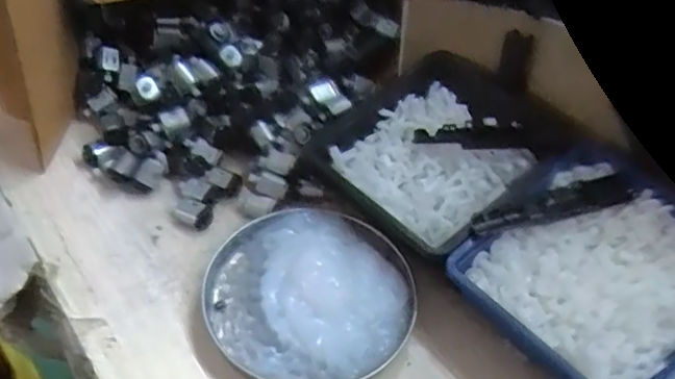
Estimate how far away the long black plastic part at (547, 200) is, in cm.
42.3
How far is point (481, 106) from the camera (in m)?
0.459
